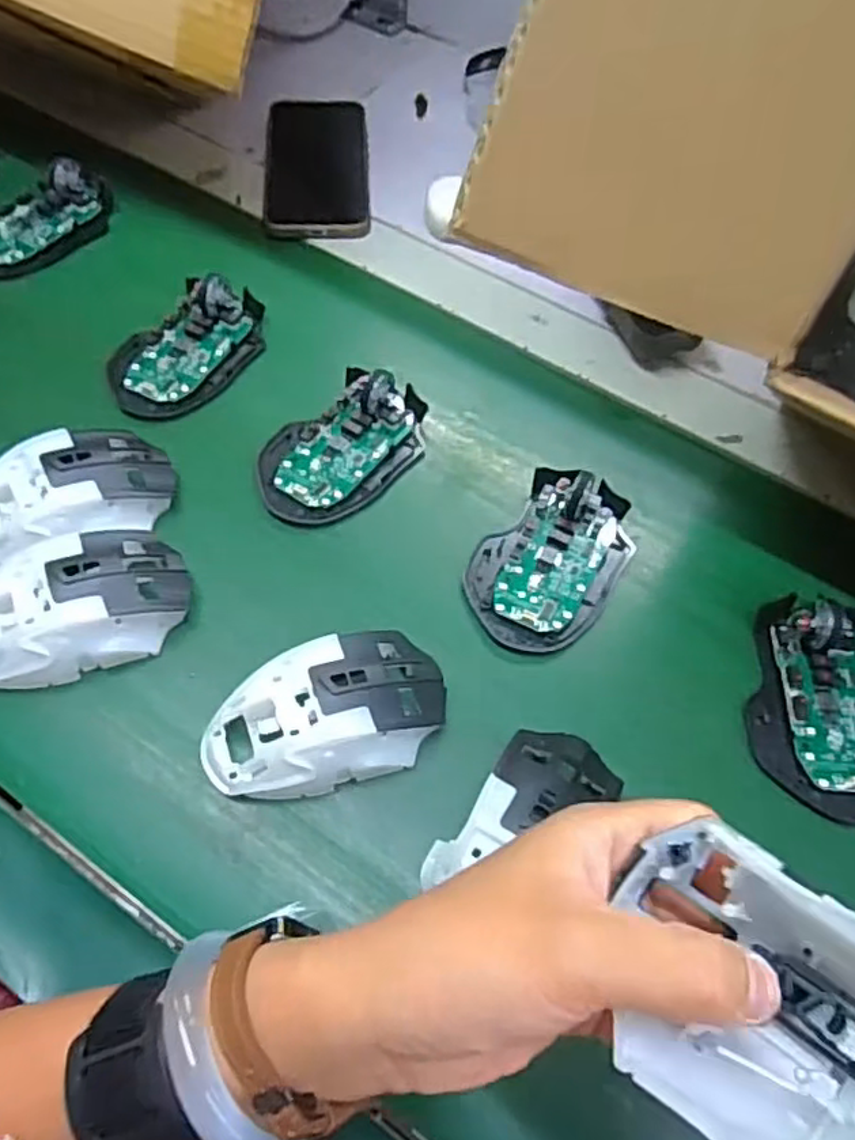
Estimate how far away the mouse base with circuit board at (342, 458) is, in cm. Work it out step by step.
Opposite edges: (271, 515), (412, 388)
Physical size: about 10.9 cm
Apparent size = sqrt((412 - 271)^2 + (515 - 388)^2) = 190 px
Focal length: about 780 px
Depth = focal length * physical size / apparent size = 780 * 10.9 / 190 = 44.7 cm
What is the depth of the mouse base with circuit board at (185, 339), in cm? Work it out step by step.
Opposite edges: (125, 413), (249, 290)
Physical size: about 10.9 cm
Apparent size = sqrt((249 - 125)^2 + (413 - 290)^2) = 175 px
Depth = focal length * physical size / apparent size = 780 * 10.9 / 175 = 48.6 cm
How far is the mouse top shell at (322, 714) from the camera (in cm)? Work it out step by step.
Opposite edges: (198, 753), (443, 679)
Physical size: about 11.9 cm
Apparent size = sqrt((443 - 198)^2 + (753 - 679)^2) = 256 px
Depth = focal length * physical size / apparent size = 780 * 11.9 / 256 = 36.3 cm
